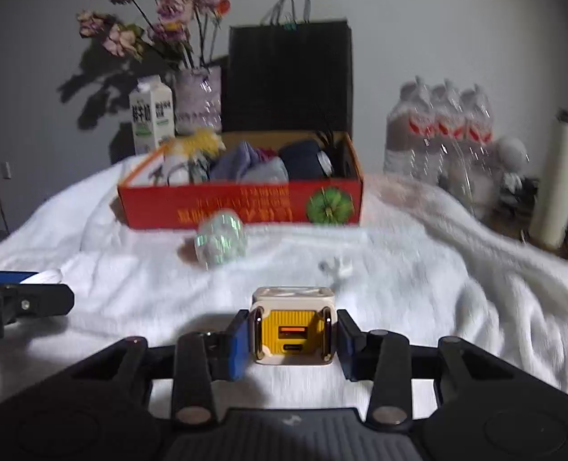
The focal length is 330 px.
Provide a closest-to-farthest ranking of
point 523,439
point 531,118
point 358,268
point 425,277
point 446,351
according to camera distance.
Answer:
point 523,439, point 446,351, point 425,277, point 358,268, point 531,118

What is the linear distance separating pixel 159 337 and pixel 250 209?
0.213 m

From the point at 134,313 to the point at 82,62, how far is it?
99.0cm

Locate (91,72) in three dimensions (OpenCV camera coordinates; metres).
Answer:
(-0.613, -0.502, 0.847)

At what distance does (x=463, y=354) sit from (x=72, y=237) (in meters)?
0.513

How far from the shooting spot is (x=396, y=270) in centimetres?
33.2

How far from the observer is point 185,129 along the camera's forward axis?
27.12 inches

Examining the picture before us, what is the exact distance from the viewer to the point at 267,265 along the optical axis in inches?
13.71

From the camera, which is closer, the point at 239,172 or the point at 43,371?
the point at 43,371

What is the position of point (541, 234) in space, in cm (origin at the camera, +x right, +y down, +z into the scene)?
(38.9, 0.4, 39.7)

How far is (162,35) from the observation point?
53.4 centimetres

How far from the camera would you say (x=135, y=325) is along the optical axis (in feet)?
0.787

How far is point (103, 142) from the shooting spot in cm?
93.8

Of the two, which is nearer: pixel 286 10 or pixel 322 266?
pixel 322 266

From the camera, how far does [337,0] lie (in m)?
0.580

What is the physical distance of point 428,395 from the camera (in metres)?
0.187

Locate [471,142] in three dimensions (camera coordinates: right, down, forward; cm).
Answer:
(37.5, -17.9, 57.9)

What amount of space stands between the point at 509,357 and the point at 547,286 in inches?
3.17

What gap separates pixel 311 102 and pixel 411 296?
0.440 meters

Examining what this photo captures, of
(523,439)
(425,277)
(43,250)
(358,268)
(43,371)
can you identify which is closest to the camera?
(523,439)

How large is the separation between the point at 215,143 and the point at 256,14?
1.202ft

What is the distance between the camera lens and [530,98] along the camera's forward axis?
1.723ft

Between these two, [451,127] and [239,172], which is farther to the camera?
[451,127]
